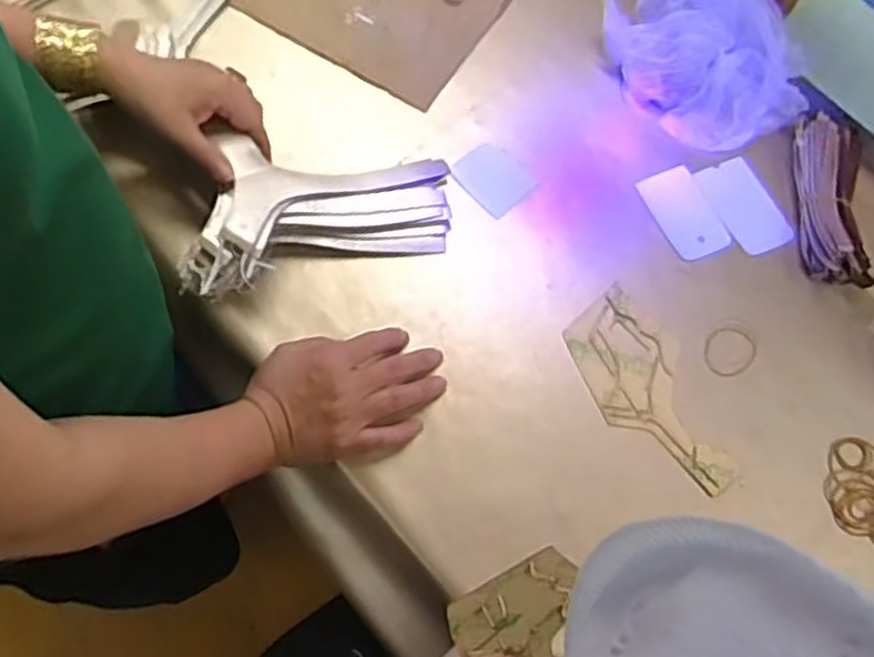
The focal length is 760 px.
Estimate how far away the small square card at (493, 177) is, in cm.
64.7
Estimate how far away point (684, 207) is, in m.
0.649
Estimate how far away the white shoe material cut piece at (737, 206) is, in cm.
65.6
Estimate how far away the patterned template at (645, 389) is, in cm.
58.5
